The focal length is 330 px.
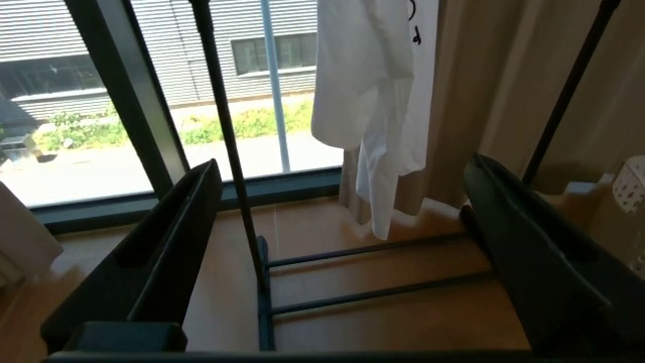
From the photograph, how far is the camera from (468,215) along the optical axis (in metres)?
1.236
